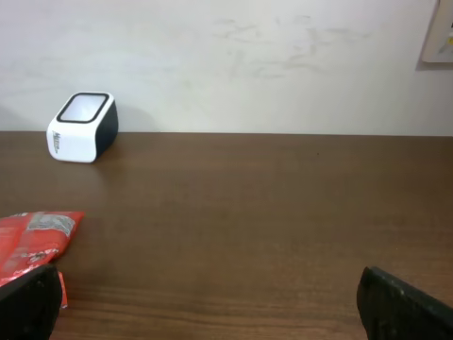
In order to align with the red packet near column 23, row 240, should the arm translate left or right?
left
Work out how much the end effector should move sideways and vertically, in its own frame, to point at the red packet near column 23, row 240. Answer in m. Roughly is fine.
left: 0.18, then down: 0.12
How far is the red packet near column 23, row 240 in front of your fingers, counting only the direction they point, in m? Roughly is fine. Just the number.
0.17
